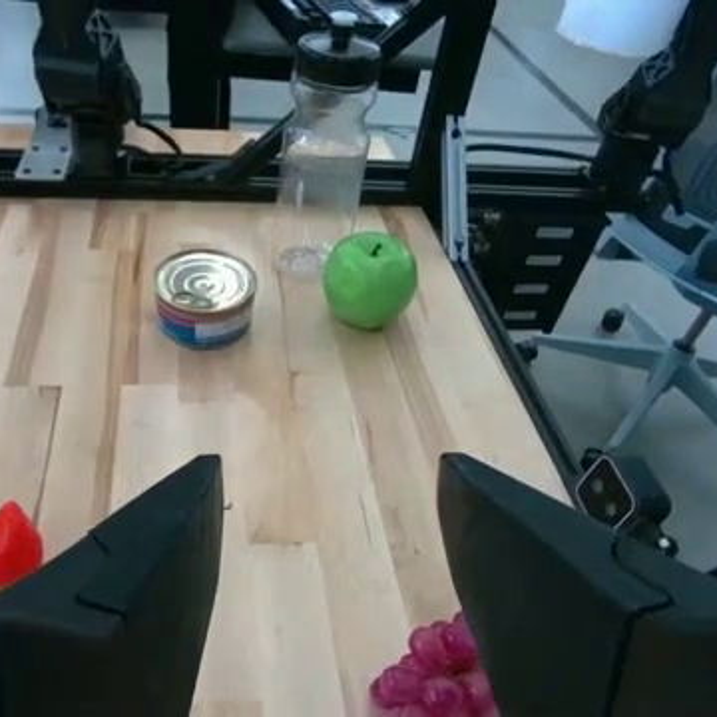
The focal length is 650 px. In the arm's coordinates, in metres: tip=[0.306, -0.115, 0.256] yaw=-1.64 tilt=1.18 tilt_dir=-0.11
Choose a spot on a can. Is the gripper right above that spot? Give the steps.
Can: pixel (206, 279)
Going straight down, the gripper lands: below the picture
Error right in the picture ≈ -0.049 m
Error up in the picture ≈ 0.372 m
Picture right, in the arm's axes = (cos(yaw), sin(yaw)) = (cos(-1.64), sin(-1.64)) = (-0.069, -0.998)
Picture up, in the arm's axes = (-sin(yaw), cos(yaw)) = (0.998, -0.069)
Move = error right × picture right + error up × picture up = -0.049 × (-0.069, -0.998) + 0.372 × (0.998, -0.069) = (0.375, 0.023) m
Target = tip + move = (0.306, -0.115) + (0.375, 0.023) = (0.681, -0.092) m
Length of the move = √(0.375² + 0.023²) = 0.376 m
Lined up (within 0.02 m)? 0.376 ≥ 0.02, so no
